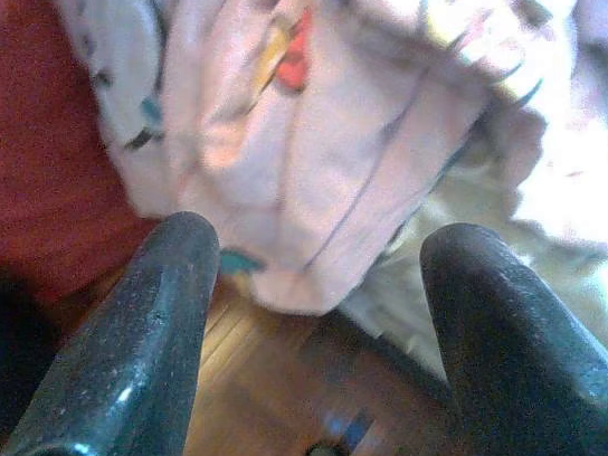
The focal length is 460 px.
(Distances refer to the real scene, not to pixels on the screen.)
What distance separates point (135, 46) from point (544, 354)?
0.381 meters

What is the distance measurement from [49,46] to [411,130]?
1.138 ft

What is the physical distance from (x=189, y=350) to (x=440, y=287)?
53 millimetres

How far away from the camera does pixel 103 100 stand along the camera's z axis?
42.4 cm

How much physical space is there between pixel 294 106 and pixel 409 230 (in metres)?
0.123

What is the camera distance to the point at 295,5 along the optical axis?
0.959 ft

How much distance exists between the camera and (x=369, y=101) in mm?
281

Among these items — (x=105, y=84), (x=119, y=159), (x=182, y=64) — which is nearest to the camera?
(x=182, y=64)

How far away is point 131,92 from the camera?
39.4cm

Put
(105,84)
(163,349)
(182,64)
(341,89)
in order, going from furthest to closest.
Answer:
(105,84) > (182,64) > (341,89) > (163,349)

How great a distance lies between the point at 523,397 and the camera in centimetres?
6.6

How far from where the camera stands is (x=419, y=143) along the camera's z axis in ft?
0.991

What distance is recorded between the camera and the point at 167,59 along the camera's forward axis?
34.9 centimetres

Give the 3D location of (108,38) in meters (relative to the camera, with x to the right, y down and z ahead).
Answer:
(-0.164, -0.159, 0.369)

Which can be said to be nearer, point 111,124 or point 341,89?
point 341,89

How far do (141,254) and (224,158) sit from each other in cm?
24.5

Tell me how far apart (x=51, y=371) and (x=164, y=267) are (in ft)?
0.074

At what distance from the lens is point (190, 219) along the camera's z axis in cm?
10.0

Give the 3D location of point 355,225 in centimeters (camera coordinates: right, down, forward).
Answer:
(3.6, -0.2, 32.1)

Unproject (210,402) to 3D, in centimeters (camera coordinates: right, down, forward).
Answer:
(-14.2, 26.4, 68.1)

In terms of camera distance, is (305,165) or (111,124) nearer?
(305,165)

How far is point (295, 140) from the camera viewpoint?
296 millimetres

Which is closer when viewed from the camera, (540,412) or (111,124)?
(540,412)
